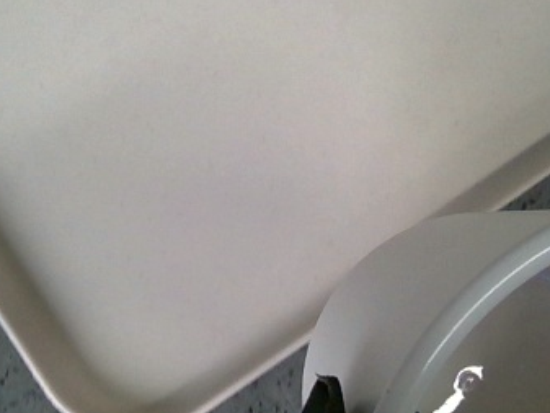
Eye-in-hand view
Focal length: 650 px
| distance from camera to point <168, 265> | 22cm |
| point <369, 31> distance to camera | 25cm |
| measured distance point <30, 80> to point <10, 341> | 9cm |
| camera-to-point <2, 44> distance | 24cm |
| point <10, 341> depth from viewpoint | 22cm |
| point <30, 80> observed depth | 24cm |
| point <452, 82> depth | 24cm |
